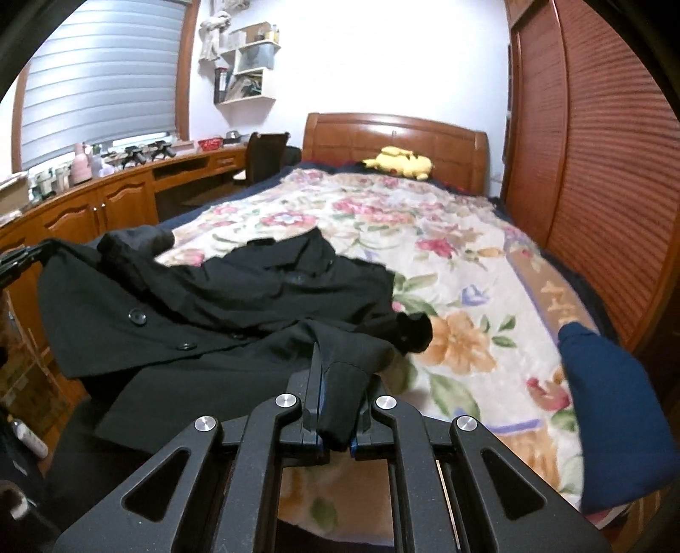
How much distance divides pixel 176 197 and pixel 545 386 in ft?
6.405

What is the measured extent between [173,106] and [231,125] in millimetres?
735

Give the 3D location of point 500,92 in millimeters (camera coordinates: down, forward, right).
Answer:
(-1507, 1337, 1329)

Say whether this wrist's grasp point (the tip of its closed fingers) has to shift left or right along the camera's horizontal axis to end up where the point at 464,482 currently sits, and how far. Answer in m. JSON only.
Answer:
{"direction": "right", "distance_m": 0.034}

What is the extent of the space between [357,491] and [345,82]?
7.897ft

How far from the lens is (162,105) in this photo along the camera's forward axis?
4.580ft

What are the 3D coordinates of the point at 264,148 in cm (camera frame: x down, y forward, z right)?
(-85.3, 148.3, -43.5)

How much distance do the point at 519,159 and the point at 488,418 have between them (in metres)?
1.624

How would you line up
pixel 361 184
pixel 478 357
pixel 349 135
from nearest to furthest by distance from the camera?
pixel 478 357 → pixel 361 184 → pixel 349 135

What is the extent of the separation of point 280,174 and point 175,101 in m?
1.209

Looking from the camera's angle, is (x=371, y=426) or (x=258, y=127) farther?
(x=258, y=127)

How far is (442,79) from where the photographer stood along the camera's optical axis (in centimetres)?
147.1

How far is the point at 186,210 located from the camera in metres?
1.492

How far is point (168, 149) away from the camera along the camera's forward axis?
1.327 metres

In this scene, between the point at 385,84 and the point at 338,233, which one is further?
the point at 385,84

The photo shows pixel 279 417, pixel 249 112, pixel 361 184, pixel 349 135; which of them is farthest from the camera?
pixel 249 112

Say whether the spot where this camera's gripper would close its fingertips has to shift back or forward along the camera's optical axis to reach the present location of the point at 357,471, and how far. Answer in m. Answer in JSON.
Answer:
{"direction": "forward", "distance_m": 0.091}

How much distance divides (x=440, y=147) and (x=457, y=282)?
1.589m

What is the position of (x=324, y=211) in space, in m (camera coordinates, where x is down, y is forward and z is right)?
(-0.293, 1.058, -0.035)

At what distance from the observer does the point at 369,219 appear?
3.259ft

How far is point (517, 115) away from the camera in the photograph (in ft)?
3.588

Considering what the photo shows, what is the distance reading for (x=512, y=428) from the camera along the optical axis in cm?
24.6

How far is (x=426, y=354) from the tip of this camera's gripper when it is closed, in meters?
0.307

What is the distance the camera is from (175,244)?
0.724 metres

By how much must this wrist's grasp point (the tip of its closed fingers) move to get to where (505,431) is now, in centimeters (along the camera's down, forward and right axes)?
(15.8, 11.4, 22.4)

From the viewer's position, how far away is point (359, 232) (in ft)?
2.779
